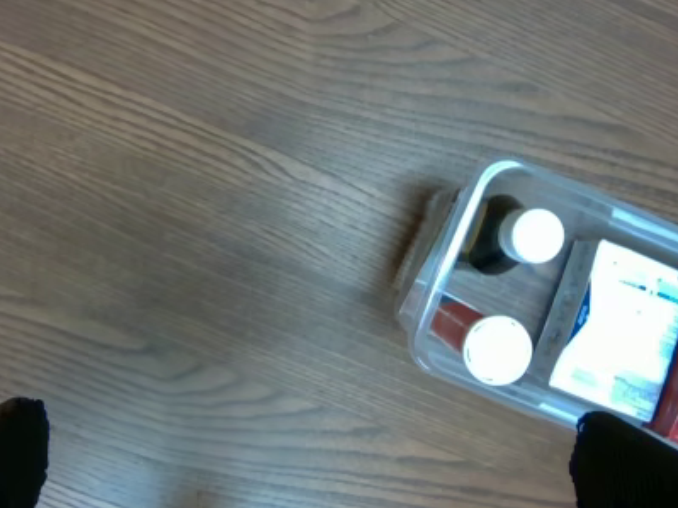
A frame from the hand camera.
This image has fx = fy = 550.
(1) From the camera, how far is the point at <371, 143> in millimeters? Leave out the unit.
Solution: 403
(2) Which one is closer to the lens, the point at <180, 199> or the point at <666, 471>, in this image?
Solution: point at <666, 471>
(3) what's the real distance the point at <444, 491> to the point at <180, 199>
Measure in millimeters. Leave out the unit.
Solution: 294
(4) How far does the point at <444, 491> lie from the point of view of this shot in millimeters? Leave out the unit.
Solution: 429
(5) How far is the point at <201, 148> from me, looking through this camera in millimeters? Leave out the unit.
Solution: 385
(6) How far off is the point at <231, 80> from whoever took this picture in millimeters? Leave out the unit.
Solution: 385
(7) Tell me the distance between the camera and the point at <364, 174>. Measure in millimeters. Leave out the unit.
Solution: 403
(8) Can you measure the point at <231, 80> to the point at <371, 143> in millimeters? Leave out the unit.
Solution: 110
